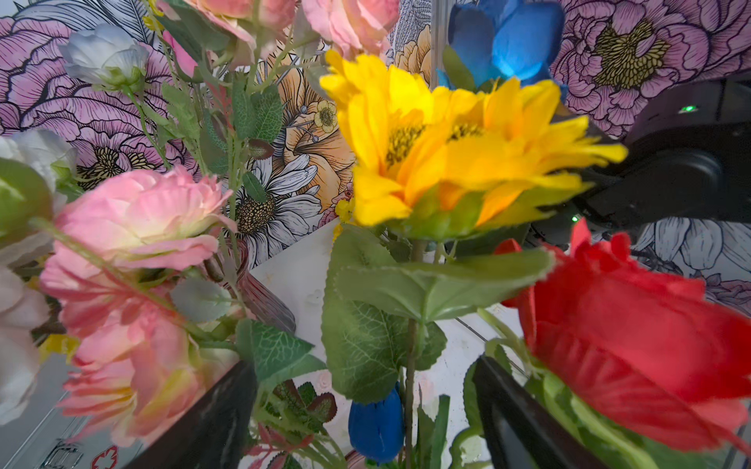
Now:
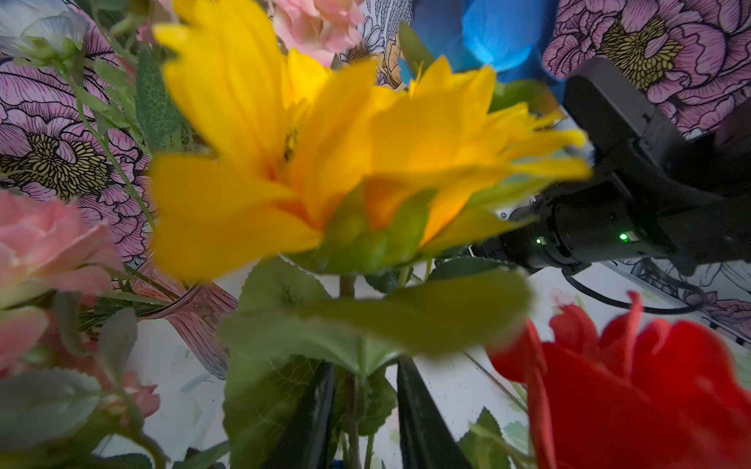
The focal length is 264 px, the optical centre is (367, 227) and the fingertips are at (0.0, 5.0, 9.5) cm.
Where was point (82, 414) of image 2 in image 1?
[221, 312]
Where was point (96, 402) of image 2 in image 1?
[228, 306]
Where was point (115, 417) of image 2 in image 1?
[236, 320]
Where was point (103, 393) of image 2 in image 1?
[230, 301]
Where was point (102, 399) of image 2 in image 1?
[231, 306]
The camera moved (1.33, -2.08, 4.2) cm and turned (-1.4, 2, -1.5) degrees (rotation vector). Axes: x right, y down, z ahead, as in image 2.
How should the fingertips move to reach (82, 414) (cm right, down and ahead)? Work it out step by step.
Same point in image 1: (221, 312)
Lens distortion: small
Corrected for the turn = (221, 312) rotated by (1.4, -2, 1.5) degrees = (208, 303)
Shift in x = 208 - 82 = 126 px
Pixels from centre = 208 - 367 = -159 px
Depth = (focal length · move right - pixels from centre · move ahead) / shift = (264 · 1.33 - (-159) · 4.2) / 126 = (351.12 - (-667.8)) / 126 = 1018.92 / 126 = 8.1 cm
Right of the camera ≈ -8.8 cm
Down from the camera ≈ 5.4 cm
From the fingertips = (right, down, depth) - fingertips = (-8.8, 5.4, 8.1) - (0.0, 5.0, 9.5) = (-8.8, 0.4, -1.4) cm
Is that point where the fingertips would close? no
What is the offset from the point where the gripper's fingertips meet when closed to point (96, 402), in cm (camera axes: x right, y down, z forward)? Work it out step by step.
Same point in image 1: (228, 306)
Lens distortion: small
Corrected for the turn = (228, 306) rotated by (1.4, -2, 1.5) degrees = (215, 297)
Shift in x = 215 - 96 = 119 px
Pixels from centre = 215 - 367 = -152 px
Depth = (focal length · move right - pixels from centre · move ahead) / shift = (264 · 1.33 - (-152) · 4.2) / 119 = (351.12 - (-638.4)) / 119 = 989.52 / 119 = 8.3 cm
Right of the camera ≈ -8.6 cm
Down from the camera ≈ 5.2 cm
From the fingertips = (right, down, depth) - fingertips = (-8.6, 5.2, 8.3) - (0.0, 5.0, 9.5) = (-8.6, 0.2, -1.2) cm
Is that point where the fingertips would close? no
